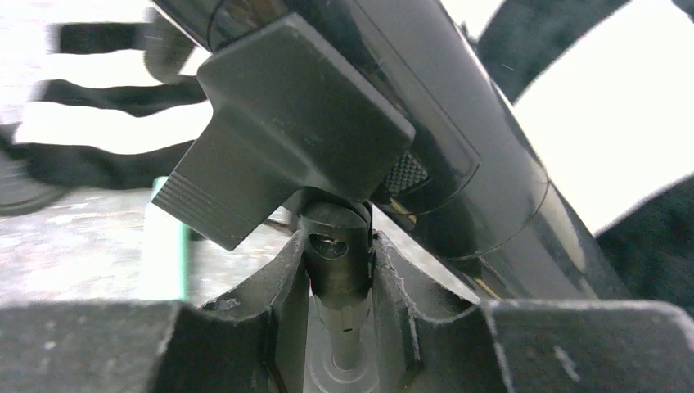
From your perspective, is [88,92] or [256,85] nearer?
[256,85]

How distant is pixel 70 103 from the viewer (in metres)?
0.363

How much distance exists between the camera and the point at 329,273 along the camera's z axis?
121mm

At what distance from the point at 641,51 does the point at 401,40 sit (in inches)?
10.00

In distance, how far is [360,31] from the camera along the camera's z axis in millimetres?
72

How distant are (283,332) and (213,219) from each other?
4.3cm

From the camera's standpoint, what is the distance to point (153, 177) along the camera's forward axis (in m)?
0.350

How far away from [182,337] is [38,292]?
14.35 inches

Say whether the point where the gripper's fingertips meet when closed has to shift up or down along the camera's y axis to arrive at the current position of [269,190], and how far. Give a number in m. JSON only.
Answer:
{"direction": "up", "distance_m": 0.019}

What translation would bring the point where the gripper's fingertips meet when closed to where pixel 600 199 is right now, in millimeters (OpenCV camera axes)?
(174, -16, 88)

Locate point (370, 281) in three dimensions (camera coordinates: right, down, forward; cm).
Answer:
(0.9, 3.1, 13.3)

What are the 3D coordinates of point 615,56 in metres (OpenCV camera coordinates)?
(0.193, -0.101, 0.250)

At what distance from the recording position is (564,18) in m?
0.302

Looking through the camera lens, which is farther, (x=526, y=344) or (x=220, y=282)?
(x=220, y=282)

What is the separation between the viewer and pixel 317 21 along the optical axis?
6.9 centimetres

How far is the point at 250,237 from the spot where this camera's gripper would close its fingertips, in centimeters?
22.6

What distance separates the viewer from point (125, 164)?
0.342 m

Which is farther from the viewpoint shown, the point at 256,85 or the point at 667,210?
the point at 667,210

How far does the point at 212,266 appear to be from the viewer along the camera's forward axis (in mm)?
333

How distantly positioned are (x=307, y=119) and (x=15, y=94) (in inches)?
20.13

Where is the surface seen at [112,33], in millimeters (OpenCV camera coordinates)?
(-286, -202, 431)

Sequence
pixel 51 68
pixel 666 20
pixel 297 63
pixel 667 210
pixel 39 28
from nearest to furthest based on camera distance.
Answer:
pixel 297 63, pixel 667 210, pixel 666 20, pixel 51 68, pixel 39 28

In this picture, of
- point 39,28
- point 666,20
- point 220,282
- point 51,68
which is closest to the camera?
point 666,20

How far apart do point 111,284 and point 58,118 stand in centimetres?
17.2

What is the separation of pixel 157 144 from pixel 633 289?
16.27 inches

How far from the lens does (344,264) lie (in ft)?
0.388

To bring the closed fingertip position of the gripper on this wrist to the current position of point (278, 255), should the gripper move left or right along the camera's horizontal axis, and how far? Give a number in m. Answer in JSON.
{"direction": "left", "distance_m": 0.020}
